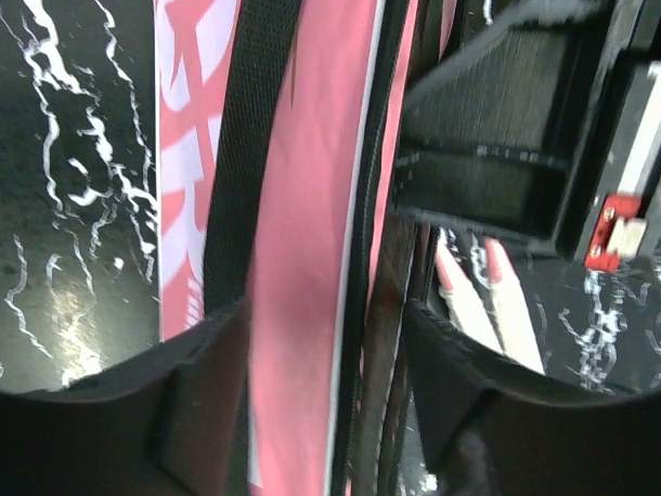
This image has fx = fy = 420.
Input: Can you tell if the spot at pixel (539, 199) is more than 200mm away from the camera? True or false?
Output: false
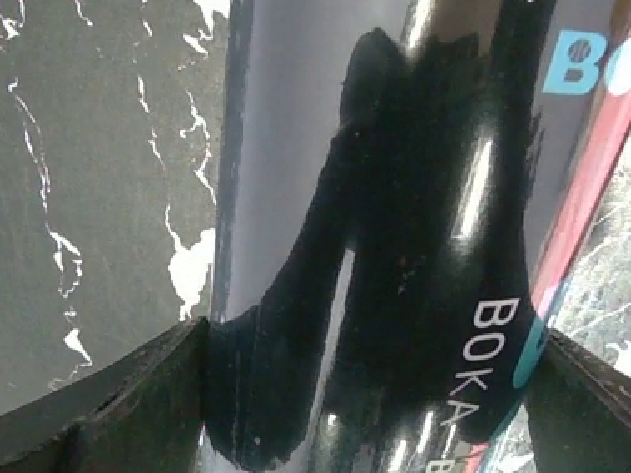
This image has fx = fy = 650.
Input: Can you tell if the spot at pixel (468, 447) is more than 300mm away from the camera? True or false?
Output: false
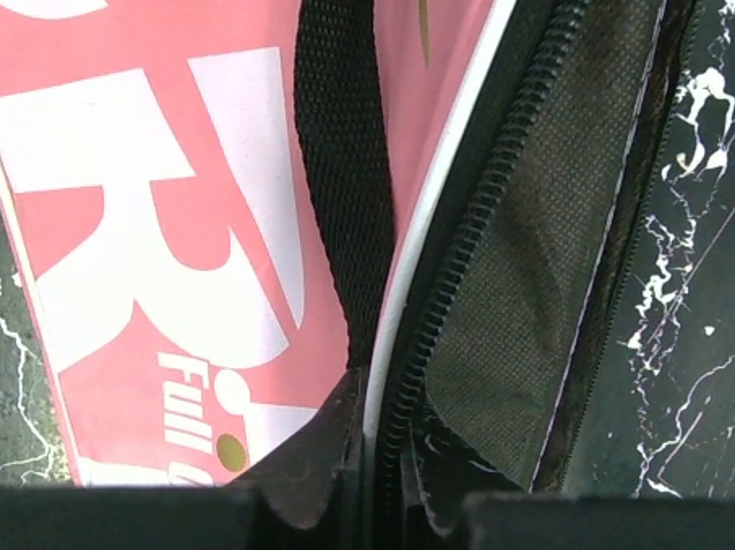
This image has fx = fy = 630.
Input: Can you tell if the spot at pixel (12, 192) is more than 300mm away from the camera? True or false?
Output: false
